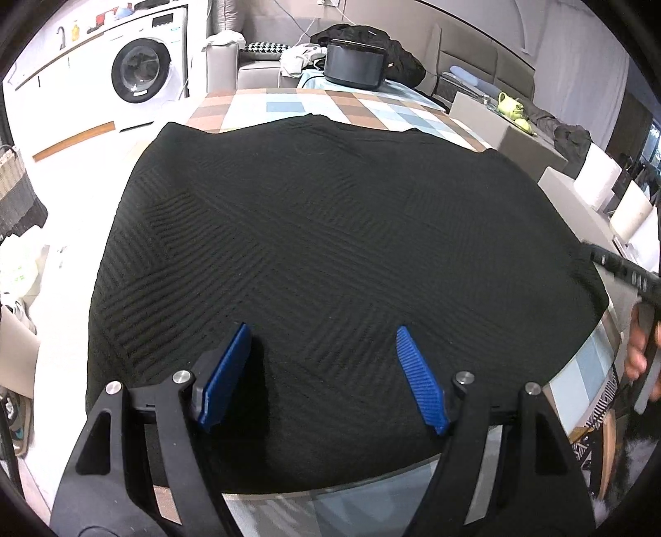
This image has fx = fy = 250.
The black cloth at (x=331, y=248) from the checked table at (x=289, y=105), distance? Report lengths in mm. Roughly 359 millimetres.
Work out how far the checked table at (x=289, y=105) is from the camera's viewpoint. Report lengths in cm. I'd estimate 39.6 centimetres.
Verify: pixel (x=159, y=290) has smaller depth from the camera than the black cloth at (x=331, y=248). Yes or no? yes
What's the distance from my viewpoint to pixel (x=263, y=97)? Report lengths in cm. Roughly 42.0 centimetres from the viewpoint.
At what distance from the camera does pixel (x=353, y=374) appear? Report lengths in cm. It's roughly 11.6 centimetres from the lens.
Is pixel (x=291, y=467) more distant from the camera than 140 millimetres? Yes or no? no
